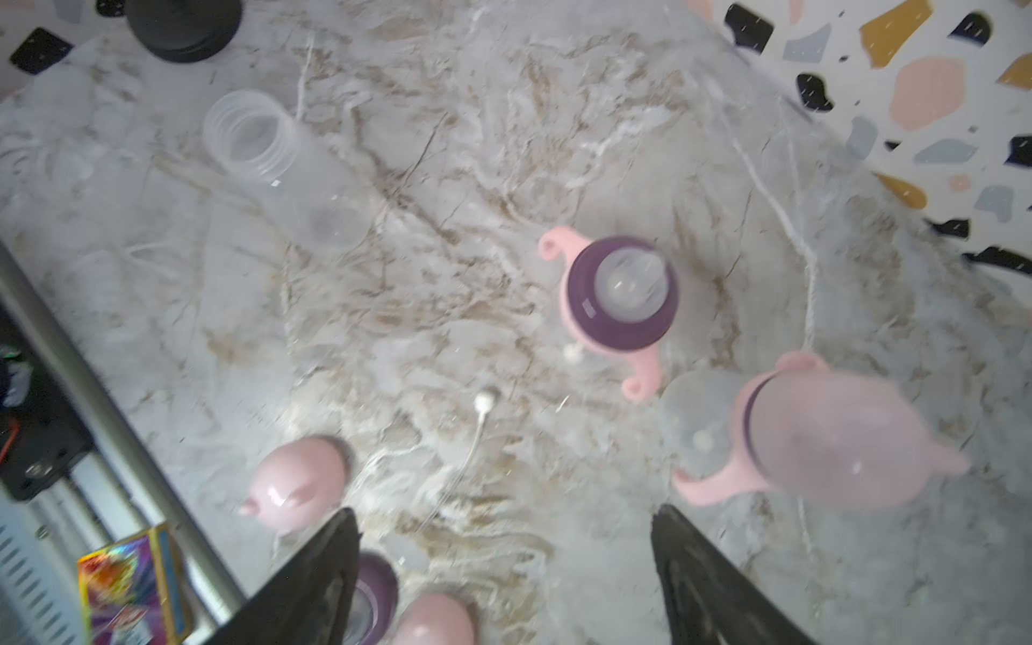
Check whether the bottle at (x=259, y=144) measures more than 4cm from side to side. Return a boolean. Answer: True
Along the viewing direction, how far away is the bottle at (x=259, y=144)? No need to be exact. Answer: 24cm
